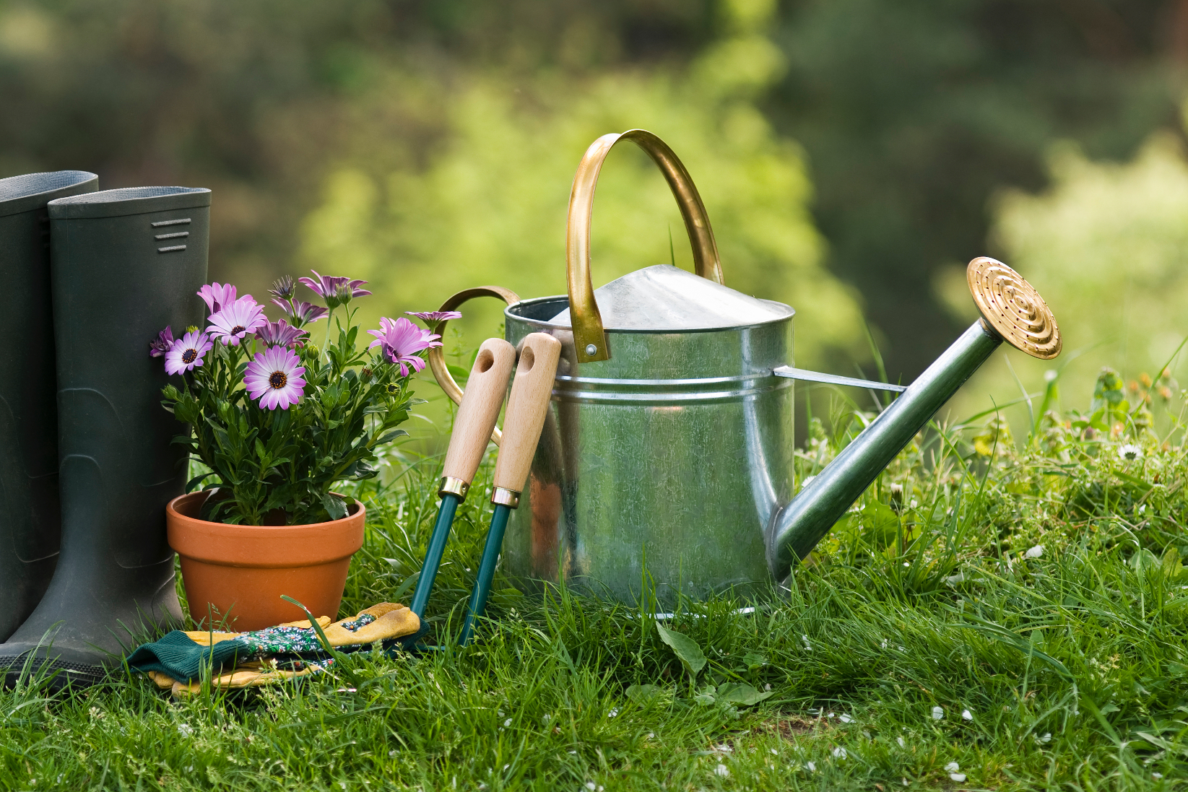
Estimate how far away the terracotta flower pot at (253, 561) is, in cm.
311.2
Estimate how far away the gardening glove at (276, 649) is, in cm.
305.8
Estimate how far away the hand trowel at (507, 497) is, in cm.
309.0
